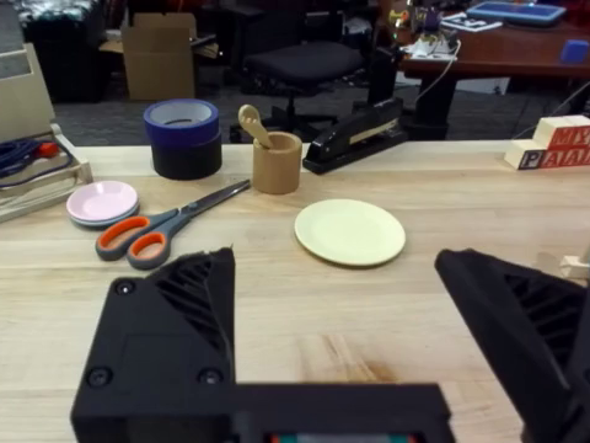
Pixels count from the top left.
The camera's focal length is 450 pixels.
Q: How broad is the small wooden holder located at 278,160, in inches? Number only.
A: 2.2
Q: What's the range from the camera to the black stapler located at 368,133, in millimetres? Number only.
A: 621
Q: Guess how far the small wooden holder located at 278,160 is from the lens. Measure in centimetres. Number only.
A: 52.1
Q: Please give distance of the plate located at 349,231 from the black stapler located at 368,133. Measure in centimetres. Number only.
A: 20.2
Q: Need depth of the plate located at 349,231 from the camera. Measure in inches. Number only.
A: 19.0
